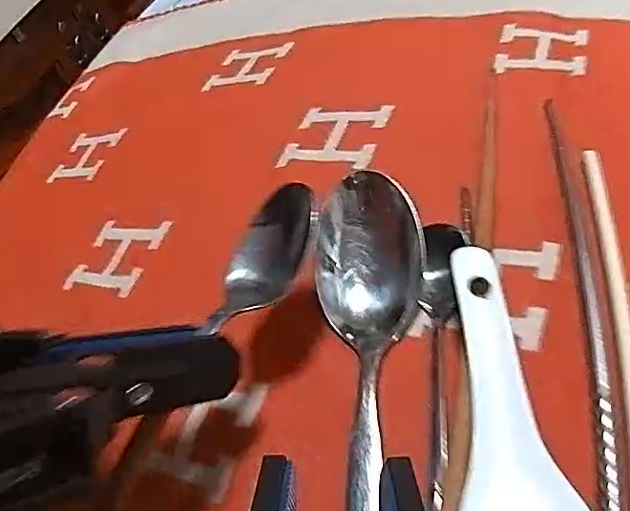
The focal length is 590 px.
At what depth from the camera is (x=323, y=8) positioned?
37.3cm

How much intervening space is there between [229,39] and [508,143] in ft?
0.761

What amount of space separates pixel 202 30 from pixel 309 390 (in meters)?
0.321

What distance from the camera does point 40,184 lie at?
358mm

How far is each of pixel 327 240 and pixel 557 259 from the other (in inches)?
3.21

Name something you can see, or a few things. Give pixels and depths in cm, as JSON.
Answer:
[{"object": "patterned steel spoon", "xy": [369, 262], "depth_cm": 18.7}, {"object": "white ceramic spoon", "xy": [508, 443], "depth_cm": 15.1}, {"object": "small dark-bowled spoon", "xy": [438, 262], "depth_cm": 19.6}, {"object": "brown wooden chopstick", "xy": [489, 157], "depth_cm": 23.3}, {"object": "cream chopstick", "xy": [618, 272], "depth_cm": 17.7}]

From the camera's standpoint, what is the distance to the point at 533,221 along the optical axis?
0.683ft

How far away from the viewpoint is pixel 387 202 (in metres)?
0.194

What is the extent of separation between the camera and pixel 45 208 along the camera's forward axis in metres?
0.335

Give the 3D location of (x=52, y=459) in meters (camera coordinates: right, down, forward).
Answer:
(-0.043, 0.032, 0.084)

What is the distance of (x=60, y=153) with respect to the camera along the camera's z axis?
0.374m

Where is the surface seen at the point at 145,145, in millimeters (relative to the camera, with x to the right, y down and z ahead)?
(-100, -67, 335)

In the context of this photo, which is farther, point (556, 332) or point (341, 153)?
point (341, 153)

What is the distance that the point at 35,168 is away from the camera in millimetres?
376

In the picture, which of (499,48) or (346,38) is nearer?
(499,48)

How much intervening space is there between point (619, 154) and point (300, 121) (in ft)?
0.509

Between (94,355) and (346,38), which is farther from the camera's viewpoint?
(346,38)

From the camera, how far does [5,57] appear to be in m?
0.469
